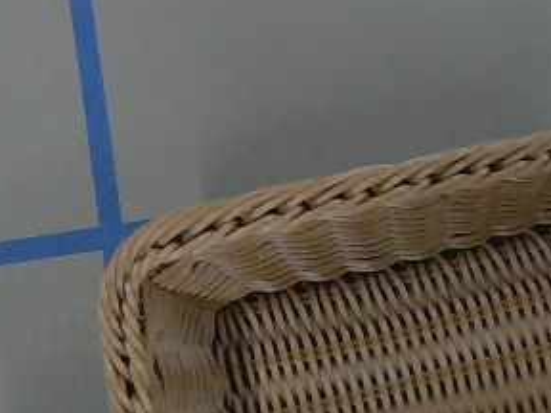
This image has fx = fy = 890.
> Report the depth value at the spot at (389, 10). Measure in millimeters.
376 mm
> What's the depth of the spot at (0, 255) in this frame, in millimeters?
367 mm
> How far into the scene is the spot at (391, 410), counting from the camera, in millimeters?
343 mm
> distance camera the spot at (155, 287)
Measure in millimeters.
308 mm
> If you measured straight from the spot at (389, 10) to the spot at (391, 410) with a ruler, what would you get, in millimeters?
164 mm
